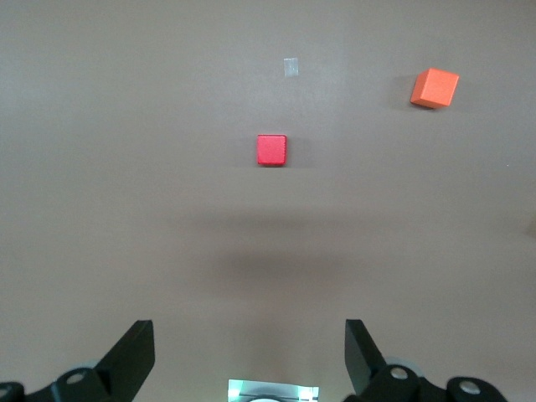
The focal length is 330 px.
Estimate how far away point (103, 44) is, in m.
0.579
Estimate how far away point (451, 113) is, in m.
0.568
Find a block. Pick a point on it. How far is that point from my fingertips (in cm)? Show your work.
Where the fingertips would meet: pixel (250, 327), depth ≈ 16.4 cm
Block: pixel (436, 84), depth ≈ 52.3 cm
Ahead = object depth − fingertip depth = 52.3 − 16.4 = 35.9 cm
Right of the fingertips ≈ 28.0 cm
Down from the fingertips ≈ -25.8 cm
Straight-line distance = √(ahead² + right² + down²) = √(35.9² + 28.0² + (-25.8)²) = 52.3 cm
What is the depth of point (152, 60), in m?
0.579
